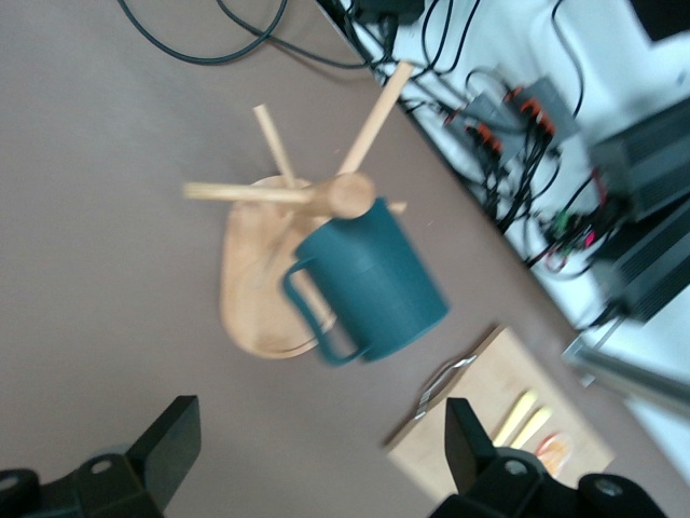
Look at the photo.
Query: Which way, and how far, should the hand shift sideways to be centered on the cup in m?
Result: Right: 0.017 m.
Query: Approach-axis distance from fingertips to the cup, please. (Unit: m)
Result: Around 0.085 m.
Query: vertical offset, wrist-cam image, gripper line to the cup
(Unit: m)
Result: Up: 0.056 m.
